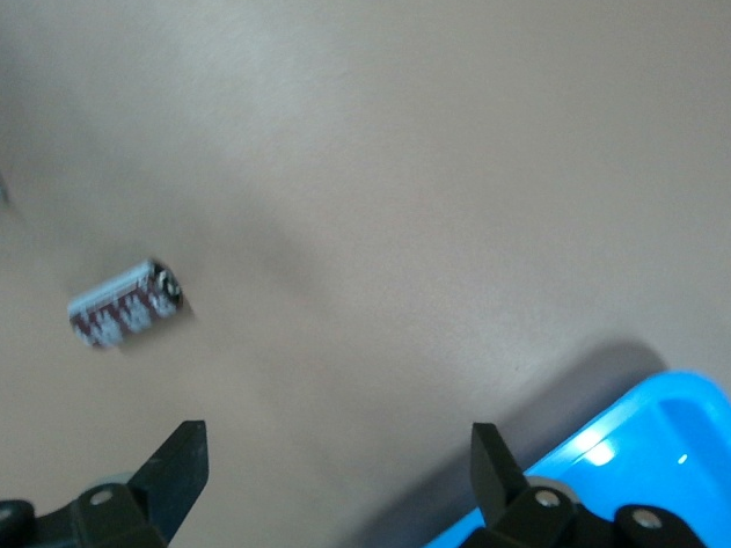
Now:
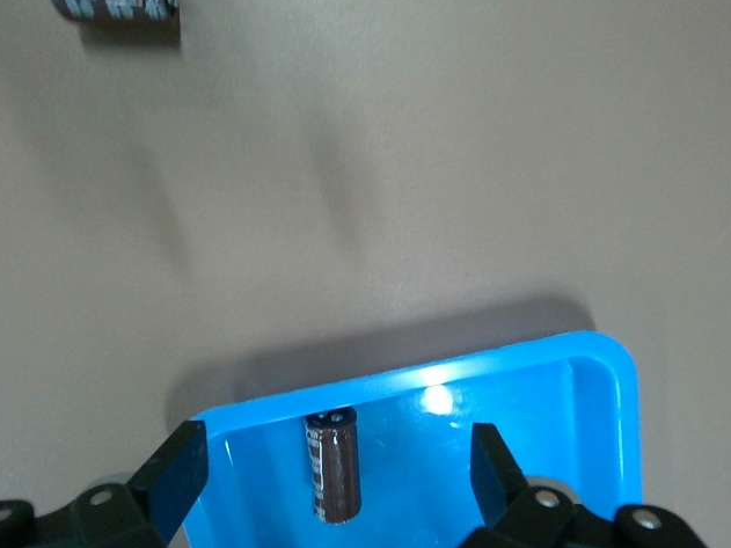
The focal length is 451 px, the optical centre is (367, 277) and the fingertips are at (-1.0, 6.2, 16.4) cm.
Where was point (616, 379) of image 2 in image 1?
[708, 407]
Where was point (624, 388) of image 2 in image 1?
[720, 412]
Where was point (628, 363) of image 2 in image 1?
[709, 387]
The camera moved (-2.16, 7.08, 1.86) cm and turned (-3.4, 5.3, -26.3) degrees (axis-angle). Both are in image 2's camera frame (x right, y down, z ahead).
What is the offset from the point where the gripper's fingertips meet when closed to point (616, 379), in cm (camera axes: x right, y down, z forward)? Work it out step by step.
In image 1: (708, 407)
Lens distortion: small
Corrected for the turn = (708, 407) rotated by (3.4, -5.3, 26.3) degrees = (563, 491)
Shift in y = 491 − 379 = 112 px
Pixels from centre = 491 − 277 = 214 px
Depth = (focal length × move down − pixels from centre × move ahead) ÷ shift = (451 × 7.08 − 214 × 1.86) ÷ 112 = (3193.08 − 398.04) ÷ 112 = 2795.04 ÷ 112 = 25.0 cm
Right of the camera ≈ 14.0 cm
Down from the camera ≈ 5.7 cm
Offset = (right, down, depth) − fingertips = (14.0, 5.7, 25.0) − (-1.0, 6.2, 16.4) = (15.0, -0.5, 8.6) cm
Would the fingertips close on that exact spot? no
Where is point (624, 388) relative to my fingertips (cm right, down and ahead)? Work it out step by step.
In image 1: (720, 412)
Lens distortion: small
Corrected for the turn = (720, 412) rotated by (3.4, -5.3, 26.3) degrees = (570, 499)
Shift in y = 499 − 388 = 111 px
Pixels from centre = 499 − 277 = 222 px
Depth = (focal length × move down − pixels from centre × move ahead) ÷ shift = (451 × 7.08 − 222 × 1.86) ÷ 111 = (3193.08 − 412.92) ÷ 111 = 2780.16 ÷ 111 = 25.0 cm
Right of the camera ≈ 14.4 cm
Down from the camera ≈ 6.3 cm
Offset = (right, down, depth) − fingertips = (14.4, 6.3, 25.0) − (-1.0, 6.2, 16.4) = (15.4, 0.1, 8.6) cm
Would the fingertips close on that exact spot? no
